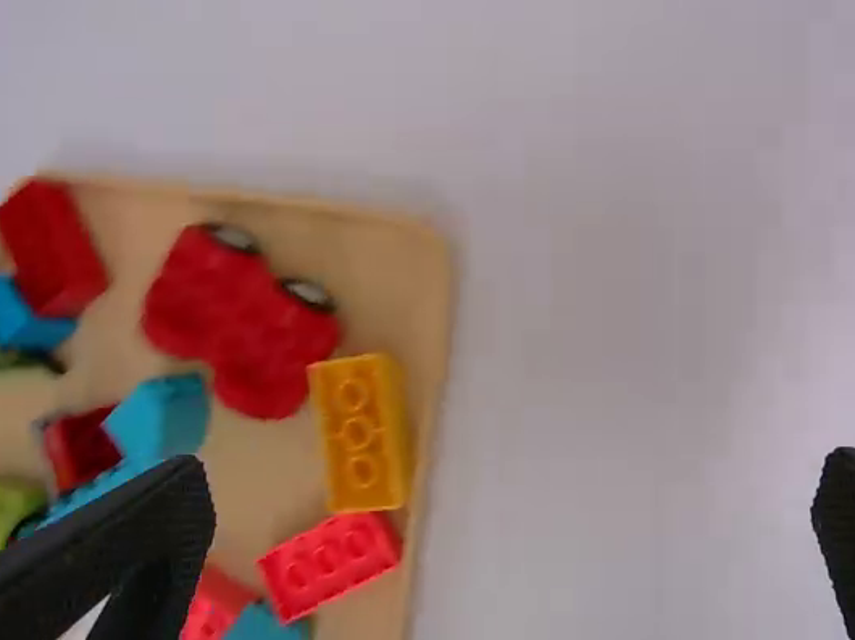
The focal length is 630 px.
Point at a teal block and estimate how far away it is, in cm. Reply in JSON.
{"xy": [163, 415], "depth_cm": 28.0}
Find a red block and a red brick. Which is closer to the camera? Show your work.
Red block: pixel (52, 245), depth ≈ 31.6 cm
Red brick: pixel (329, 561), depth ≈ 27.9 cm
Depths: 27.9 < 31.6
Closer: red brick
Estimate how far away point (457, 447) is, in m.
0.279
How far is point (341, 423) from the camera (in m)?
0.270
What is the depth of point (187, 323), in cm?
28.4
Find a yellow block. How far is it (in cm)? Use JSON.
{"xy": [362, 431], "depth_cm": 26.8}
